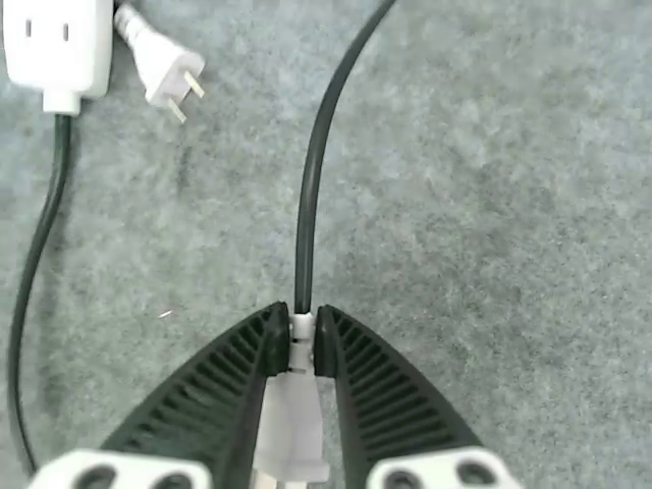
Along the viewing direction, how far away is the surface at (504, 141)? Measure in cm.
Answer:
roughly 20.1 centimetres
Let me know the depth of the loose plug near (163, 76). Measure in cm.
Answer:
roughly 16.5 centimetres
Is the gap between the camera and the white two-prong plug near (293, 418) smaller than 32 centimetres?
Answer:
yep
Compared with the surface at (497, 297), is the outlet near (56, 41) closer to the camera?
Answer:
yep
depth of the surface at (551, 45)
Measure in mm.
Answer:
roughly 209 millimetres
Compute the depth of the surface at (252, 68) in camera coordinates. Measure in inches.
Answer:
roughly 7.4 inches
